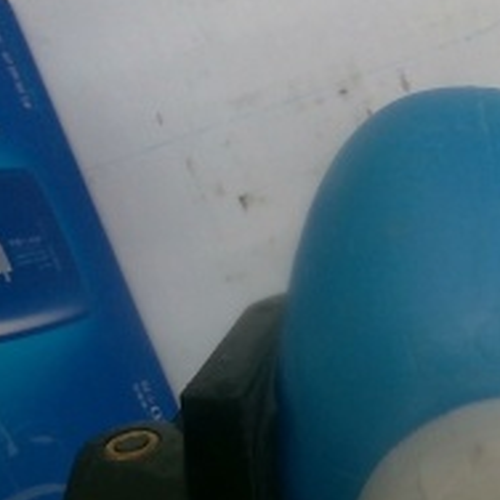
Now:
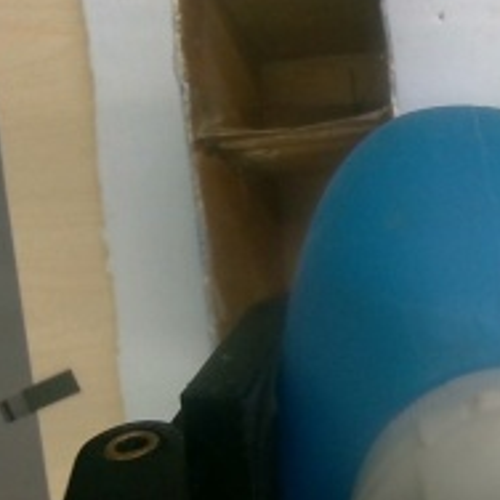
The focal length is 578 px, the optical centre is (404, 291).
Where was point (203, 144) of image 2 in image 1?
out of view
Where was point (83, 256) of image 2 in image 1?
out of view
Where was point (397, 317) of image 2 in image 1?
moved
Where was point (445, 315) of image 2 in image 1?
moved
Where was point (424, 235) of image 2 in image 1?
moved
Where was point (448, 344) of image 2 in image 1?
moved
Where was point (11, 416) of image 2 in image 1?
out of view
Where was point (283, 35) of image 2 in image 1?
out of view
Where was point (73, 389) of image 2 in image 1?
out of view
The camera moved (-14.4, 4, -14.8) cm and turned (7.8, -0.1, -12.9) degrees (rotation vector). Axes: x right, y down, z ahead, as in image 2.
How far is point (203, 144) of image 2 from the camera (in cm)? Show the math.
Match in image 1: out of view, so can't triangulate
Depth by eye ≈ 29.2 cm
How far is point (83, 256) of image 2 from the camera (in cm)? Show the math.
Match in image 1: out of view, so can't triangulate
Depth by eye ≈ 45.4 cm
